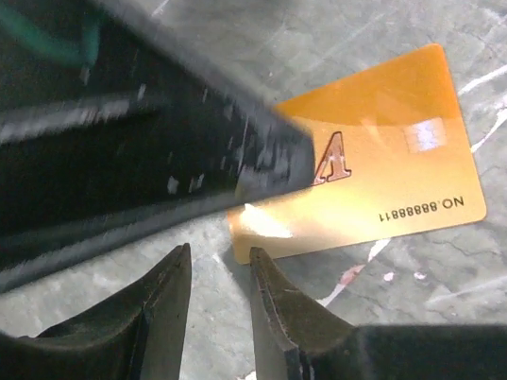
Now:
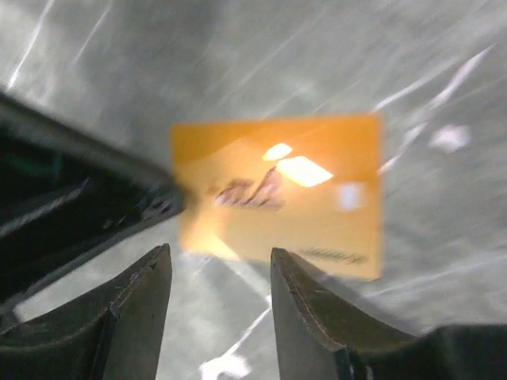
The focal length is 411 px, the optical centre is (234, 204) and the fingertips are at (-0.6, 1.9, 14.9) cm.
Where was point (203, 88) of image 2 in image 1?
[266, 72]
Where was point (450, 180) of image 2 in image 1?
out of view
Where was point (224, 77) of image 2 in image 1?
[290, 62]
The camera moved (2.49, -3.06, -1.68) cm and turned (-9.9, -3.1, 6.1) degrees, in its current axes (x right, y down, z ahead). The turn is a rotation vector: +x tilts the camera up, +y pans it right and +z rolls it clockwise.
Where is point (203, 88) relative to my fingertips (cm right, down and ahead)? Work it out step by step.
Same point in image 1: (266, 72)
Lens distortion: small
Without the rotation = (266, 72) rotated by (9.9, 3.1, -6.1) degrees = (272, -17)
Disparity in y = -17 - 88 = -105 px
Pixels from centre = -17 - 204 = -221 px
Depth = (focal length · move down - pixels from centre · move ahead) / disparity = (411 · (-3.06) - (-221) · (-1.68)) / (-105) = (-1257.66 - 371.28) / (-105) = -1628.94 / (-105) = 15.5 cm
Right of the camera = (x - centre x) · depth / focal length = (203 - 234) · 15.5 / 411 = -1.2 cm
Down from the camera = (y - centre y) · depth / focal length = (88 - 204) · 15.5 / 411 = -4.4 cm
From the fingertips = (right, down, depth) - fingertips = (-1.2, -4.4, 15.5) - (-0.6, 1.9, 14.9) = (-0.6, -6.3, 0.6) cm
Would closing now pinch that exact spot? no
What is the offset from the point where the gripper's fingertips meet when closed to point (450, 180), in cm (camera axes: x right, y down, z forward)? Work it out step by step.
Same point in image 1: out of view, so can't triangulate
Depth ≈ 11.6 cm
Right of the camera = (x - centre x) · depth / focal length = (450 - 234) · 11.6 / 411 = 6.1 cm
Down from the camera = (y - centre y) · depth / focal length = (180 - 204) · 11.6 / 411 = -0.7 cm
From the fingertips = (right, down, depth) - fingertips = (6.1, -0.7, 11.6) - (-0.6, 1.9, 14.9) = (6.7, -2.6, -3.3) cm
Would closing now pinch that exact spot? no
